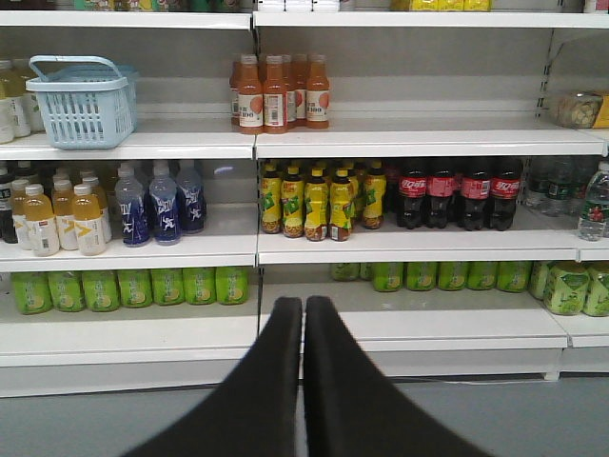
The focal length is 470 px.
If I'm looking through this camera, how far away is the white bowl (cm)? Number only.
no white bowl in this image
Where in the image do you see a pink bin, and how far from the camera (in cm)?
no pink bin in view
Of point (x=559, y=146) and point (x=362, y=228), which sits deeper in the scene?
point (x=362, y=228)
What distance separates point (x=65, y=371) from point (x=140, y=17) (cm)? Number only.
96
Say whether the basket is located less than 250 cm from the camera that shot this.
yes
